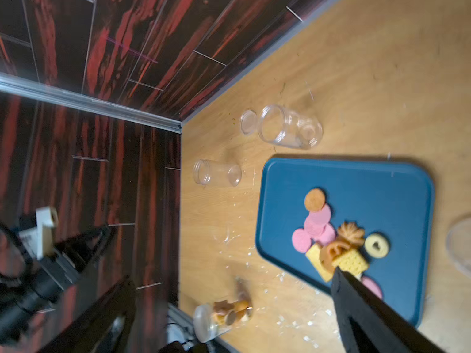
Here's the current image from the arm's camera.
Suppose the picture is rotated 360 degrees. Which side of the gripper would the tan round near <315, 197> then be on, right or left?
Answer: right
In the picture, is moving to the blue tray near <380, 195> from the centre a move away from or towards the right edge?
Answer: towards
